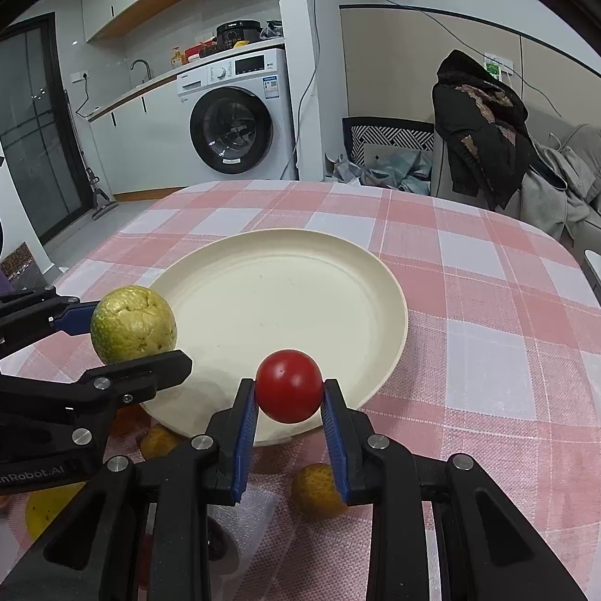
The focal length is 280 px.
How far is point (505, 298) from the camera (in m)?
0.20
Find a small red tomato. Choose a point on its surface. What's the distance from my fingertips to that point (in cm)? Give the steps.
Where the fingertips would meet: pixel (289, 398), depth ~ 12.9 cm
Small red tomato: pixel (289, 386), depth ~ 10.2 cm
Forward = object depth - fingertip depth = 10.2 - 12.9 = -2.7 cm
Right of the fingertips ~ 0.0 cm
Down from the fingertips ~ -1.2 cm
Distance = sqrt(forward**2 + right**2 + down**2) = sqrt((-2.7)**2 + 0.0**2 + (-1.2)**2) = 3.0 cm
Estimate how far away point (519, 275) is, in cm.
22.0
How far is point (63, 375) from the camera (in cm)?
19.0
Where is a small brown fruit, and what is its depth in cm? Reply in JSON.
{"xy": [317, 490], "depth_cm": 10.3}
